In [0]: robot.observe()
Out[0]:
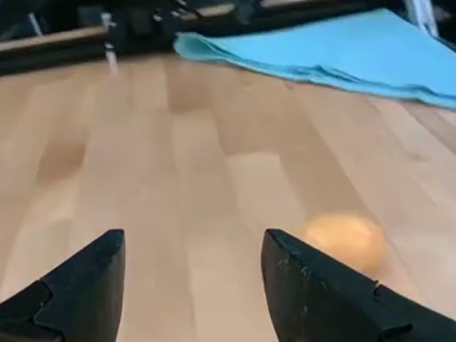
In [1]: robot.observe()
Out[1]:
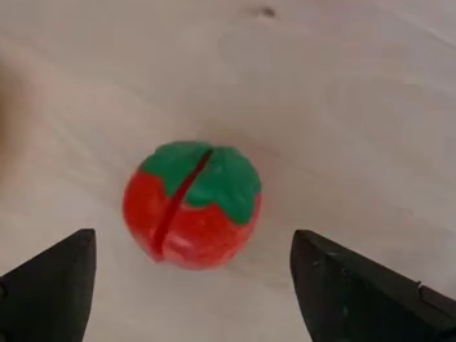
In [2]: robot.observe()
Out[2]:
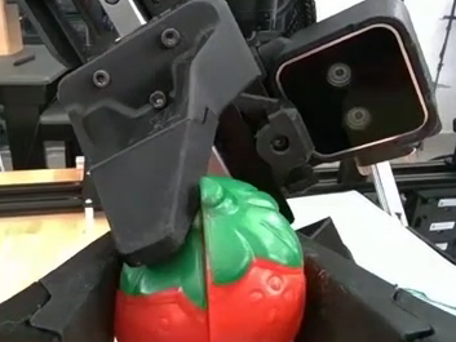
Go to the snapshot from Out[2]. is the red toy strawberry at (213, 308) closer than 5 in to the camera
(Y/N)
Y
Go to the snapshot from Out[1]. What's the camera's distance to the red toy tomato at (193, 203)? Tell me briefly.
The red toy tomato at (193, 203) sits about 4.9 in away.
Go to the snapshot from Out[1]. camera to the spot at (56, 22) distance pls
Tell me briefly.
I'd estimate 6.3 in.
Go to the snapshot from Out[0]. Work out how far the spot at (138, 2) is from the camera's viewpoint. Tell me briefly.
Approximately 23.7 in.
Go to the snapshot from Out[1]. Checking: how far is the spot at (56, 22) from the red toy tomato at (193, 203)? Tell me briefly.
approx 3.9 in
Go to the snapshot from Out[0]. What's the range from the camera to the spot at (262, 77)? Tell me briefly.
It's 21.0 in away.
